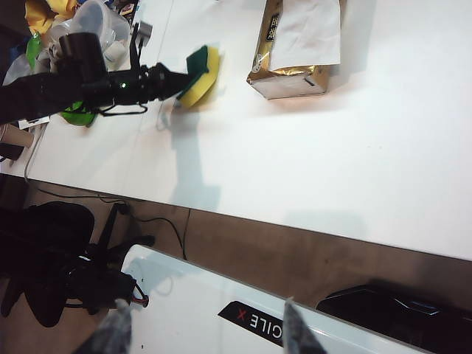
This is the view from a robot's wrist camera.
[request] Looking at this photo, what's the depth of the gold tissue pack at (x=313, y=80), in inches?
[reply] approx. 15.9 inches
